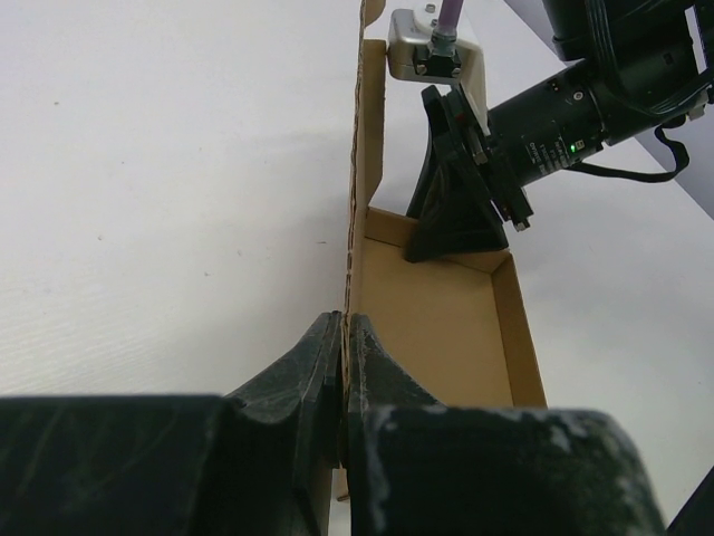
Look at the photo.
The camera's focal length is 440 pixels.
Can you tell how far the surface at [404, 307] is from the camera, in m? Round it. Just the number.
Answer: 0.33
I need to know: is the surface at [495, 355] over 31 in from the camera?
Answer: no
